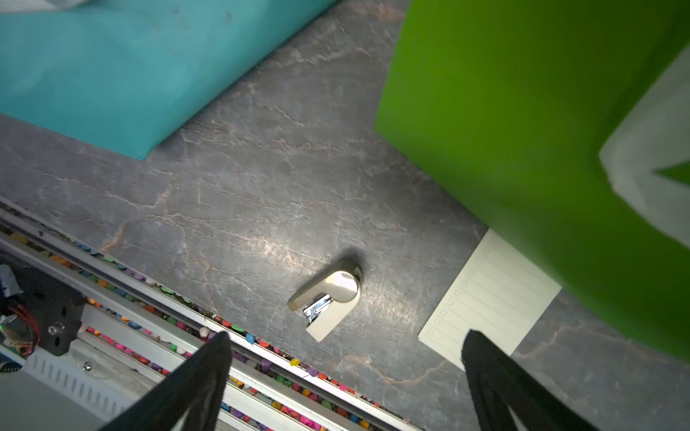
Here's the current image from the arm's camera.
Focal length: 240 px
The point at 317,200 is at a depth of 21.9 cm.
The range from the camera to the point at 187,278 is 24.7 cm.
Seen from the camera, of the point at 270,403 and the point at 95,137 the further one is the point at 270,403.
